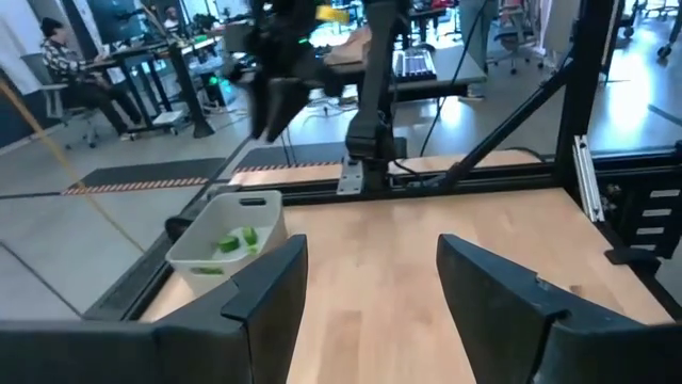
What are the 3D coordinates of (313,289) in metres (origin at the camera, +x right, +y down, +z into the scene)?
(-0.047, 0.145, 0.536)

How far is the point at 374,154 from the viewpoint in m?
0.658

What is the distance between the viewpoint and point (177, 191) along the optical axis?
2.928 m

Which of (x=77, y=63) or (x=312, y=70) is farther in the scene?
(x=77, y=63)

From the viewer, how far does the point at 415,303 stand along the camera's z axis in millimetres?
485

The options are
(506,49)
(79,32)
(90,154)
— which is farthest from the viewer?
(506,49)

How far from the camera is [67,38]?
12.335 feet

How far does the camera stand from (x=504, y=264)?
0.082 m

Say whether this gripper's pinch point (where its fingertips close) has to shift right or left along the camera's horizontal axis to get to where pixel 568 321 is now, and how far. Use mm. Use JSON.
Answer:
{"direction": "right", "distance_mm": 27}

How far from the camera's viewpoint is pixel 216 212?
2.194 feet

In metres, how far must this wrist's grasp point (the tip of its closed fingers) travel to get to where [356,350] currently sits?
0.370

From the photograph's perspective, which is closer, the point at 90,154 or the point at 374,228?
the point at 374,228

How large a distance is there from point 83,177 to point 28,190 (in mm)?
511

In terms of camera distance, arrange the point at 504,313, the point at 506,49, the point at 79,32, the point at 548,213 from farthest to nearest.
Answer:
the point at 506,49 → the point at 79,32 → the point at 548,213 → the point at 504,313

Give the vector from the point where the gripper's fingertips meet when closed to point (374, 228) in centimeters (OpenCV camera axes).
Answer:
(4.7, 4.2, 53.6)

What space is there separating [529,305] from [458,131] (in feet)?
10.214

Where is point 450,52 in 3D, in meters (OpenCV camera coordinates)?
(0.450, -0.606, 1.455)

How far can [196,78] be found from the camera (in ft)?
14.818

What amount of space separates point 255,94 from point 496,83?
13.719 feet

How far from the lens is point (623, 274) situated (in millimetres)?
471

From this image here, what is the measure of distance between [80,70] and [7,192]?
4.894 feet

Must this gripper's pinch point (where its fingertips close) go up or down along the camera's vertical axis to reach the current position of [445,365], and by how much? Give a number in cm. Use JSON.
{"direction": "down", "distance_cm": 17.8}

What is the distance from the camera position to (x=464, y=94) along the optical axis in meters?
1.188

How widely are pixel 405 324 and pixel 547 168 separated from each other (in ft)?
1.542

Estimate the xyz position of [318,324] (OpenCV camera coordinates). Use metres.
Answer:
(-0.036, 0.178, 0.478)
